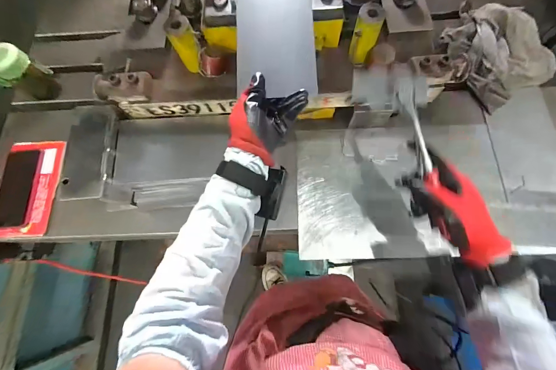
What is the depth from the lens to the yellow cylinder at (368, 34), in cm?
45.9
